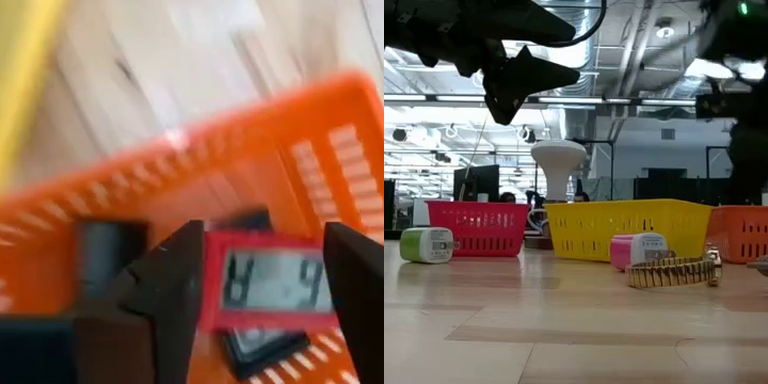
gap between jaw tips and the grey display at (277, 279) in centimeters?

4.4 cm

